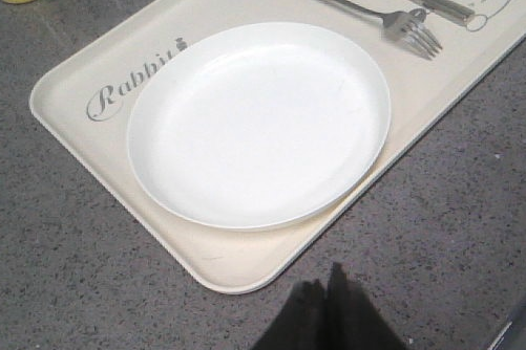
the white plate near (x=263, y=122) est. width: 18 centimetres.
